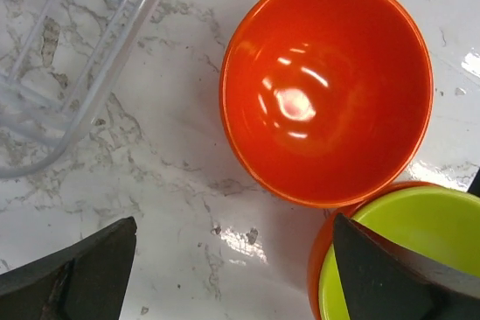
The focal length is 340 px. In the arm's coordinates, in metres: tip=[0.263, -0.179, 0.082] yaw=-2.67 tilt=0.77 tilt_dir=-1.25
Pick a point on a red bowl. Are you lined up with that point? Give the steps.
Red bowl: pixel (329, 88)
Spot straight below the gripper: (218, 196)
Offset right in the picture ≈ 0.064 m
Offset up in the picture ≈ 0.067 m
Picture right, in the arm's axes = (cos(yaw), sin(yaw)) = (cos(-2.67), sin(-2.67)) = (-0.891, -0.454)
Picture up, in the arm's axes = (-sin(yaw), cos(yaw)) = (0.454, -0.891)
Move = offset right * picture right + offset up * picture up = 0.064 * (-0.891, -0.454) + 0.067 * (0.454, -0.891) = (-0.027, -0.089) m
Goal = tip + move = (0.263, -0.179) + (-0.027, -0.089) = (0.236, -0.268) m
Length of the move = sqrt((-0.027)^2 + (-0.089)^2) = 0.093 m
Lined up (within 0.02 m)? 0.093 >= 0.02, so no
